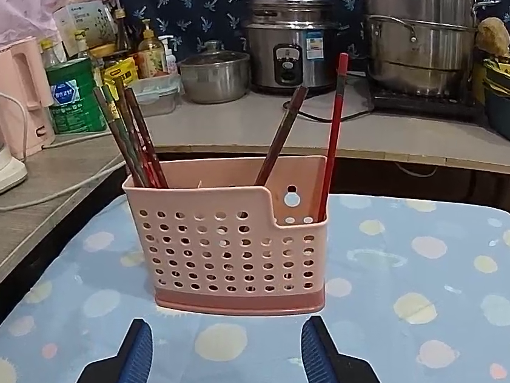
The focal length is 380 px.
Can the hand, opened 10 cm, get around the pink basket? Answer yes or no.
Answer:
no
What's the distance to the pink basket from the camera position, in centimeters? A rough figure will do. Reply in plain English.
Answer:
I'd estimate 34 cm.
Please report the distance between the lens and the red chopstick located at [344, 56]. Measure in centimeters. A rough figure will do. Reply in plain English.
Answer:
I'd say 29 cm.
